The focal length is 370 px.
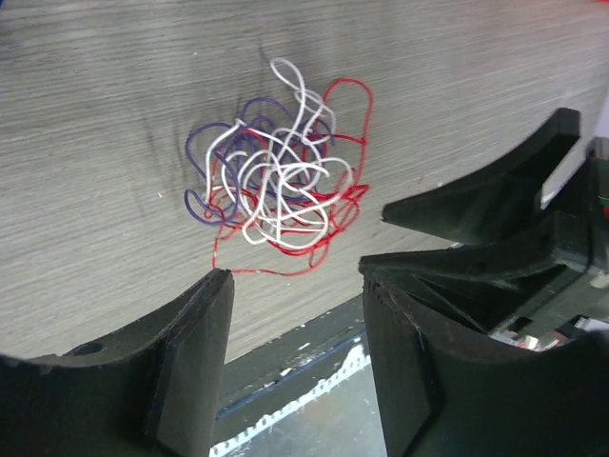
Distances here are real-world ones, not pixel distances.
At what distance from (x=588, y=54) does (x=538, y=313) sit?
1.471 ft

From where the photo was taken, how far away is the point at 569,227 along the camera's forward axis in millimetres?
140

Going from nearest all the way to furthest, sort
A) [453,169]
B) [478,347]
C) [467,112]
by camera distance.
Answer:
1. [478,347]
2. [467,112]
3. [453,169]

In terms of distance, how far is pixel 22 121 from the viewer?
178mm

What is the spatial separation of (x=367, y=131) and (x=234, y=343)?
21.3 cm

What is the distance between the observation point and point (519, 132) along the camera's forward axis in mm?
438

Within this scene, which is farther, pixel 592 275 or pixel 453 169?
pixel 453 169

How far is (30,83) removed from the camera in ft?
0.57

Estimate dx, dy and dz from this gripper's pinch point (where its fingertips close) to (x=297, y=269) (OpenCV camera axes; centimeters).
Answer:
(-0.4, 1.6, 18.0)

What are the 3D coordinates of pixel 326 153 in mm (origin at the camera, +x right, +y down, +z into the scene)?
(17, -59, 290)

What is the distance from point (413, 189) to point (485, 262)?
0.702ft

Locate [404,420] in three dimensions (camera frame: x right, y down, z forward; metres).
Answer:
(0.023, 0.044, 0.086)

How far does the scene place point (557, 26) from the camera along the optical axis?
38.6cm

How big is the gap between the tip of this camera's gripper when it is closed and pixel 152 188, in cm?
12.7

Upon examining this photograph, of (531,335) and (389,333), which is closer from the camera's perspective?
(389,333)

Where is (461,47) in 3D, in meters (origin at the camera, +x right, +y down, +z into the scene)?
(0.135, -0.159, 0.322)

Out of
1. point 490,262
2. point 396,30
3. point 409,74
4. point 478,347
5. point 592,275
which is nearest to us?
point 478,347

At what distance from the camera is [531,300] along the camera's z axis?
15.6cm

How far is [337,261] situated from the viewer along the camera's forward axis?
355mm

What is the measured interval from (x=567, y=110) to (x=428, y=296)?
112mm

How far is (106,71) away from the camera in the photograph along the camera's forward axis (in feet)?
0.62

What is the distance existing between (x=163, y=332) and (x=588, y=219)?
0.16 meters

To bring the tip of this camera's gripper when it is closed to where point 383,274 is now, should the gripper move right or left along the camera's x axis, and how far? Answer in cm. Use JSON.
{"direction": "right", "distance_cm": 4.8}

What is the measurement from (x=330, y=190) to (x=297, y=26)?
12.6 centimetres

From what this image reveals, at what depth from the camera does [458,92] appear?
346mm

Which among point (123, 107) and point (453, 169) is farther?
point (453, 169)

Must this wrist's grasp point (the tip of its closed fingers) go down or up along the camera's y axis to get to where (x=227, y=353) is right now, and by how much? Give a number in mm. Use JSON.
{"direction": "down", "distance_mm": 90}
